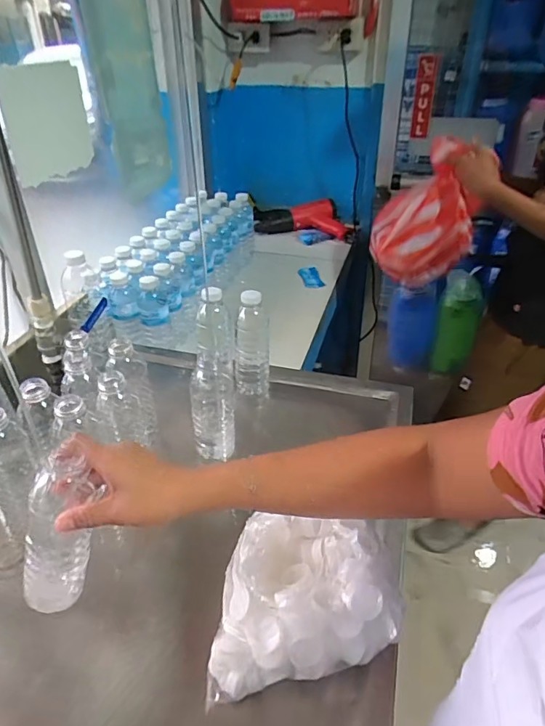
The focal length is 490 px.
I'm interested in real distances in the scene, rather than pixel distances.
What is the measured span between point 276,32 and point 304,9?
0.448 feet

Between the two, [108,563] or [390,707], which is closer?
[390,707]

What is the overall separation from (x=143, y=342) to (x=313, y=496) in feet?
1.896

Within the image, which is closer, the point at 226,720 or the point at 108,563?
the point at 226,720

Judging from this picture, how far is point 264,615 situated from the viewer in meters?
0.437

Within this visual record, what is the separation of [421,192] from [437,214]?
123 mm

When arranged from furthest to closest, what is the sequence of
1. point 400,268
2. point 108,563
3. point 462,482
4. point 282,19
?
point 282,19, point 400,268, point 108,563, point 462,482

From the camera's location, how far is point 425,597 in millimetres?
1313

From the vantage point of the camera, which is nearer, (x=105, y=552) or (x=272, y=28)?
(x=105, y=552)

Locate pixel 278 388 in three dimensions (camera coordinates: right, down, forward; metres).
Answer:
(0.010, 0.043, 0.826)

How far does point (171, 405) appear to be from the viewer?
814mm

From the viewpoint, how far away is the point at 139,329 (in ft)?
2.967

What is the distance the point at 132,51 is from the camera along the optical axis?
3.282ft

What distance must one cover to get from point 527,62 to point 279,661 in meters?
2.397

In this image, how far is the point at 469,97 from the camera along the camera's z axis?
203.5cm

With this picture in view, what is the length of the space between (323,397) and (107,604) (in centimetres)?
43.3

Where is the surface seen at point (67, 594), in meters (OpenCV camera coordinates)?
(-0.194, 0.219, 0.461)

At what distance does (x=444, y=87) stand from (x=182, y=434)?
1.816 metres

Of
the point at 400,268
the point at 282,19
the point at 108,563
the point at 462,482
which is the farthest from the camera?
the point at 282,19

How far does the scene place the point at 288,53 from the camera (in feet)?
4.543

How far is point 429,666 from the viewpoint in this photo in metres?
1.251

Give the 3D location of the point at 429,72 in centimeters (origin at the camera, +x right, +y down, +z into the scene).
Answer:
(40.5, -74.7, 125.2)

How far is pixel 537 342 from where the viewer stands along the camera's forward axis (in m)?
1.135
